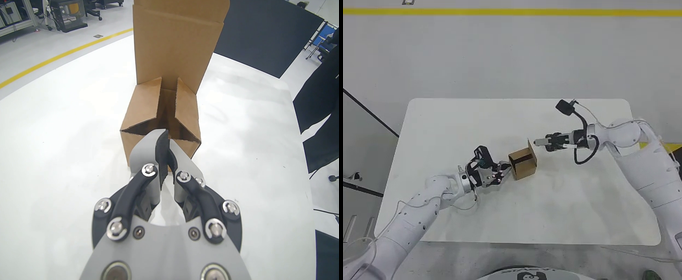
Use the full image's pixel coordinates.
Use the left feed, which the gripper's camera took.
Is the separation between the carton at (143,105) and the camera under 7 cm? Return a boolean.
false

Kindly provide the distance between the carton at (143,105) and point (93,169). Roughly is fine.
12 cm

Depth reading at point (35,252)? Roughly is fine.
12 cm

What's the additional depth of point (269,77) compared with point (93,169)? Roughly is fine.
26 cm

At what distance from the camera does point (226,172) appear? Roughly is fine.
21 cm

Which is more close to camera, point (57,155) or point (36,255)?
point (36,255)

Estimate how far from the lens point (198,39) is. Roughly is fine.
14 cm

